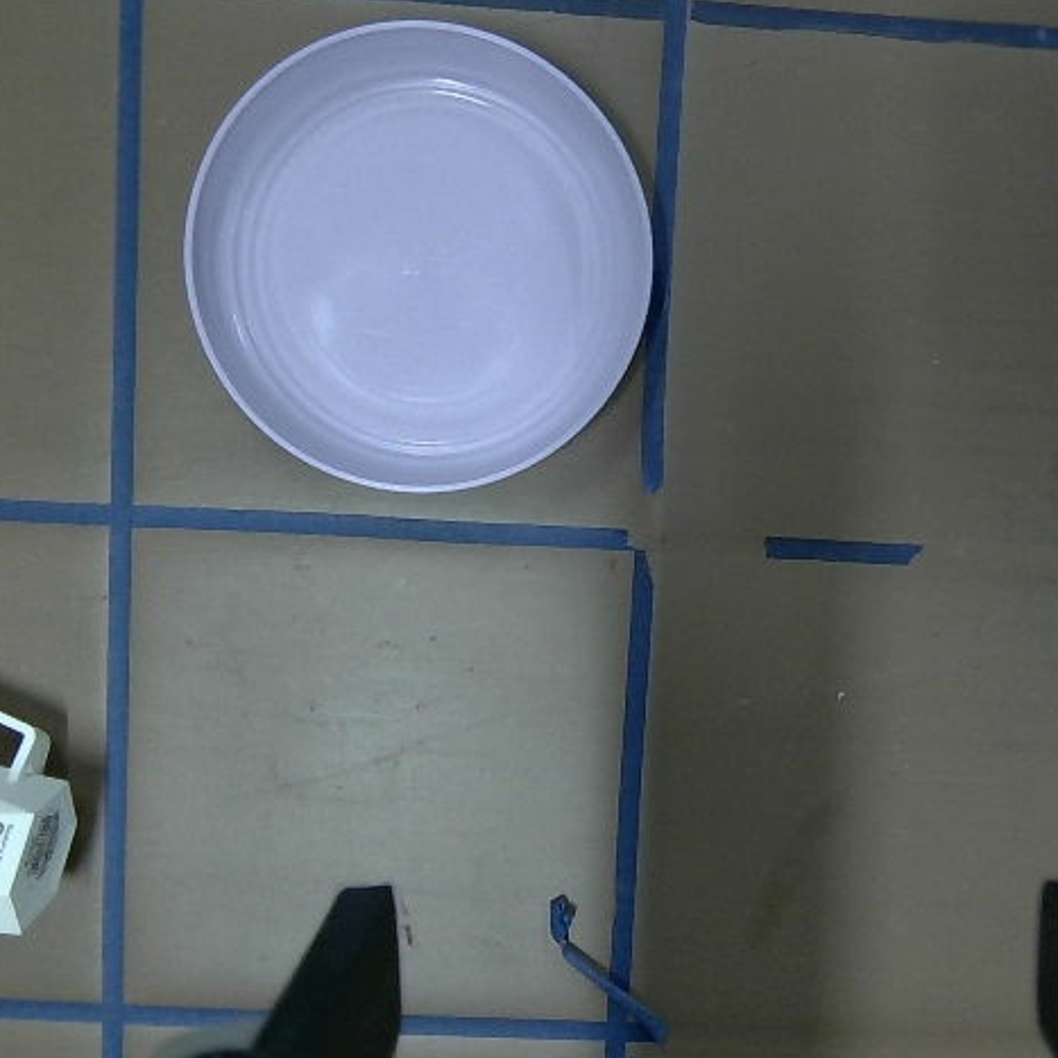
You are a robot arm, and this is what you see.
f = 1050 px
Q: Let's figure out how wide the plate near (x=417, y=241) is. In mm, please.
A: Close to 193 millimetres.
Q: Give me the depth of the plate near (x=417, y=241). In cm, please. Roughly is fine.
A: Looks like 45 centimetres.
